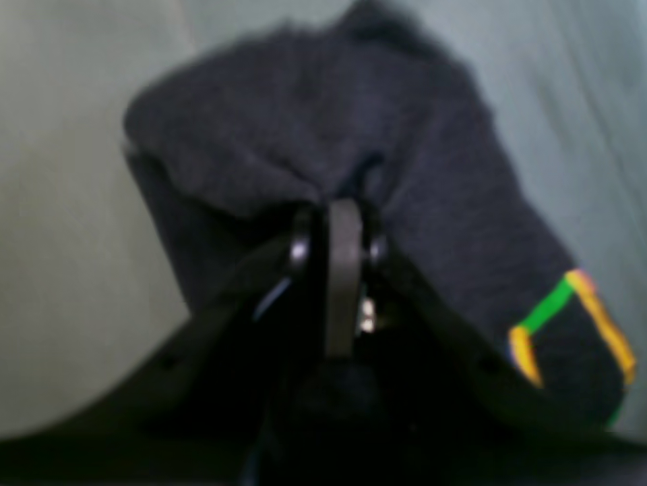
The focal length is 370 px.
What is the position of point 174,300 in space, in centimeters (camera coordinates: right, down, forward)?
(-6.6, 2.5, 16.3)

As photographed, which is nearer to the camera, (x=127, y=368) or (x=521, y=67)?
(x=127, y=368)

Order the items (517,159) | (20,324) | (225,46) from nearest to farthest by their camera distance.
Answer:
(20,324) → (225,46) → (517,159)

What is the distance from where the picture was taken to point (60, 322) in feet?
0.495

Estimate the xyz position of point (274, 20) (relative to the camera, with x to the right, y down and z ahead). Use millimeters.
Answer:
(-27, -121, 200)

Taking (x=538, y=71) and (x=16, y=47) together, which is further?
(x=538, y=71)

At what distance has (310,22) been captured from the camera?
0.680 ft

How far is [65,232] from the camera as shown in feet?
0.511

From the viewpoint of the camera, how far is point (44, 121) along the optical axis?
0.525 feet

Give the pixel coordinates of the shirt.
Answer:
(309, 127)

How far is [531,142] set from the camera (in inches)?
9.86

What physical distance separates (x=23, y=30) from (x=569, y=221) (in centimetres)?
32.7

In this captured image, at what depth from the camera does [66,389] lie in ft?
0.486

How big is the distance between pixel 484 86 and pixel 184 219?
8.31 inches

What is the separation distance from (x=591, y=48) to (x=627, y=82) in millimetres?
44

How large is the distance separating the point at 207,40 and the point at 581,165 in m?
0.262

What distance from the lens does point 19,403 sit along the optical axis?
14.3 centimetres

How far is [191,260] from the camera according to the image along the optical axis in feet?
0.503
